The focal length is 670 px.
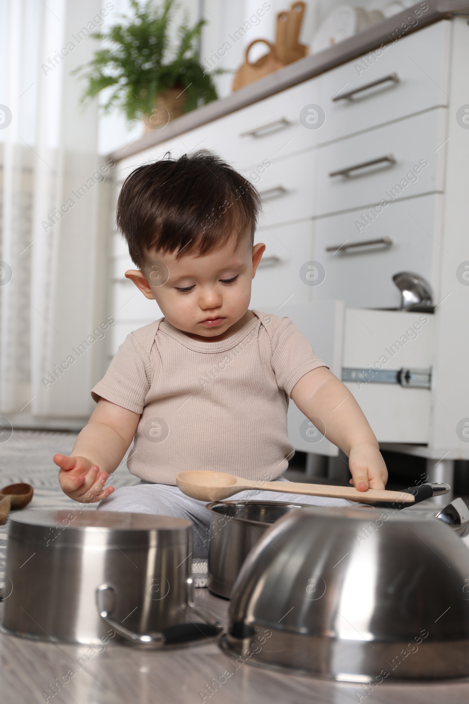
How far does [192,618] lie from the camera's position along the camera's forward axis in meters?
0.49

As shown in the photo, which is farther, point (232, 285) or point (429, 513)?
point (429, 513)

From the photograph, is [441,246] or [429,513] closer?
[429,513]

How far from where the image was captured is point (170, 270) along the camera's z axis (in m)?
0.77

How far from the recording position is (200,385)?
83 centimetres

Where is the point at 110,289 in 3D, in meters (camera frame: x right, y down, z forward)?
(-0.50, -0.25, 2.68)

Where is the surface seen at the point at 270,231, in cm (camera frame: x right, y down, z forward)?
(10, -33, 181)

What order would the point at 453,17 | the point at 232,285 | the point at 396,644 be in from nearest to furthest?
the point at 396,644
the point at 232,285
the point at 453,17

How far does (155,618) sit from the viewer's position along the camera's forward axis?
1.53 feet

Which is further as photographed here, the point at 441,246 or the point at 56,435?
the point at 56,435

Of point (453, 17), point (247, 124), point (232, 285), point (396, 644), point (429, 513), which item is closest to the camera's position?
point (396, 644)

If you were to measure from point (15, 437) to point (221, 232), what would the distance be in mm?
1800

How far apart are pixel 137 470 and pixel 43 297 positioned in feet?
6.29

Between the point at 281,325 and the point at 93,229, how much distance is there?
6.36 feet

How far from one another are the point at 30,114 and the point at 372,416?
1995 millimetres

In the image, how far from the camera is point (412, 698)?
41 cm

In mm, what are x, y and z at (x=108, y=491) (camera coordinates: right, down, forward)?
(-121, 134, 641)

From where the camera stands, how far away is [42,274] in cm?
260

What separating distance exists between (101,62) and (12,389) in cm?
129

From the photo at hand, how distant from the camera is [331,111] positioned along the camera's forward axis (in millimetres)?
1602

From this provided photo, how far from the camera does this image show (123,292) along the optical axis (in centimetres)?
251

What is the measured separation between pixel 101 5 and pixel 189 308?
7.69ft

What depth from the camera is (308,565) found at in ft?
1.43
